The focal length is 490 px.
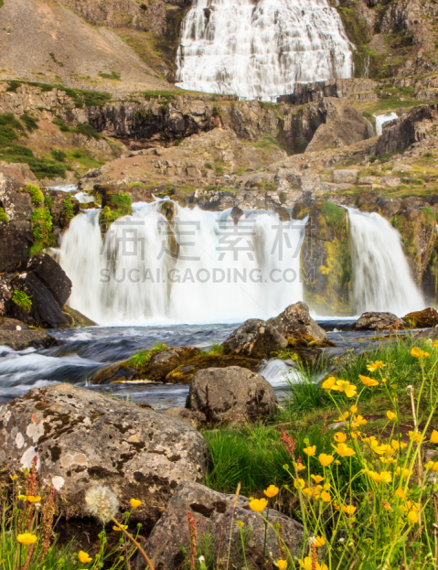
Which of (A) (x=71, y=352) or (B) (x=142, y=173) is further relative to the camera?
(B) (x=142, y=173)

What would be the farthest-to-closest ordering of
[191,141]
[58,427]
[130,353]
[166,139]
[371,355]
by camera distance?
[166,139]
[191,141]
[130,353]
[371,355]
[58,427]

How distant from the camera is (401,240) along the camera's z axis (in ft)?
70.6

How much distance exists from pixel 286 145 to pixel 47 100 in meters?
32.0

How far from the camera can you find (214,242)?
22.3 meters

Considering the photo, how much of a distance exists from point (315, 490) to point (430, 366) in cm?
345

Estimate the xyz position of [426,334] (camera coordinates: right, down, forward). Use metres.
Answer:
(2.60, 0.61, 6.30)

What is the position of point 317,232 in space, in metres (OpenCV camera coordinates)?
(4.25, -2.26, 21.22)

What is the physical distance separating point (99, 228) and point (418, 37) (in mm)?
76427

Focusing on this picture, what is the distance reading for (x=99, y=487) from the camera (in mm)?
3276

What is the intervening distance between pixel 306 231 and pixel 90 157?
43.0m

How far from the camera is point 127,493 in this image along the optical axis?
3.32 meters

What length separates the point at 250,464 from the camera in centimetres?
350

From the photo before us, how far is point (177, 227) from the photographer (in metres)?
22.2

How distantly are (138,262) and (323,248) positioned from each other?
25.9ft

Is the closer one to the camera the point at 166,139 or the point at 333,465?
the point at 333,465

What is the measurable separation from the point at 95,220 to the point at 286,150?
45924mm

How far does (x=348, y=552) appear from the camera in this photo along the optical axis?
1.65 m

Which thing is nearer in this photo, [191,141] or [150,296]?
[150,296]

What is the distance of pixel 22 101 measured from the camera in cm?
6117

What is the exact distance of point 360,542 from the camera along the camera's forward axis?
1.37 metres

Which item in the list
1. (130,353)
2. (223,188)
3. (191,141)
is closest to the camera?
(130,353)

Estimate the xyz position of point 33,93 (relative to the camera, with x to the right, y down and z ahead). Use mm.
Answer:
(-24271, -24986, 62297)
